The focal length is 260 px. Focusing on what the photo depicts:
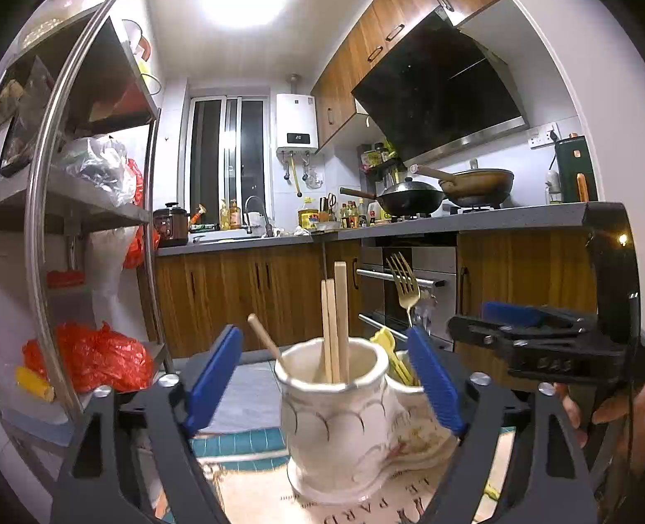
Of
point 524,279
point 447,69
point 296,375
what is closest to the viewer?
point 296,375

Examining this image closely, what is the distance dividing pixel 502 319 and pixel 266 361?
5.141 ft

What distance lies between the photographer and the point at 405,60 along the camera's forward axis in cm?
91.5

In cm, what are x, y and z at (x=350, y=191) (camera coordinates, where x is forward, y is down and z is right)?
(117.7, -33.2, 13.3)

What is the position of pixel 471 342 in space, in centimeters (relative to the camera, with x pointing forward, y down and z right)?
(14.8, 5.5, 10.3)

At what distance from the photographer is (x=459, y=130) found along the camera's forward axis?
1.015 m

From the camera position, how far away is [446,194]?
2.887 feet

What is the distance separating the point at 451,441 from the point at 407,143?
1520 mm

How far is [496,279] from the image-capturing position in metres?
0.511

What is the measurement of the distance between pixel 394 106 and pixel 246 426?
177.9 cm

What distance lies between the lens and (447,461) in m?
0.189

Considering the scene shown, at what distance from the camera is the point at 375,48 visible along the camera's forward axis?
3.404ft

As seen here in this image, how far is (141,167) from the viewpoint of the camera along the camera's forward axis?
1.358m

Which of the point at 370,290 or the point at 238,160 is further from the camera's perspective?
the point at 238,160

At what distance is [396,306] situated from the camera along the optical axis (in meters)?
0.941

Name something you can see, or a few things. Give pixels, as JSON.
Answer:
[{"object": "water heater", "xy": [296, 123]}, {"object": "printed mat", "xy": [366, 515]}]

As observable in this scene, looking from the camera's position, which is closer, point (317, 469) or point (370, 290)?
point (317, 469)

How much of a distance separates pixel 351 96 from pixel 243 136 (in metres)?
1.156
